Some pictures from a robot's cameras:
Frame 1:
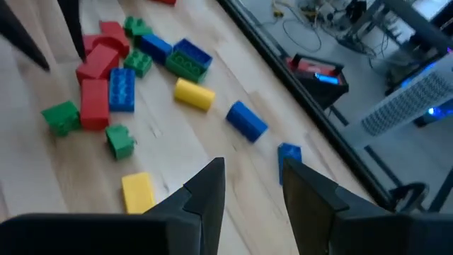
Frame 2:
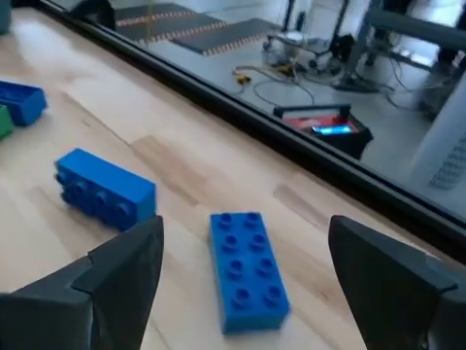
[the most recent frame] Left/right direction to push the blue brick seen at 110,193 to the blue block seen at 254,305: right.
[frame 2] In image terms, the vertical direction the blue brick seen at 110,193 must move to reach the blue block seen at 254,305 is down.
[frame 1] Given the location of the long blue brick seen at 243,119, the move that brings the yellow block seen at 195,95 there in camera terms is 3 inches right, 1 inch down and 0 inches forward.
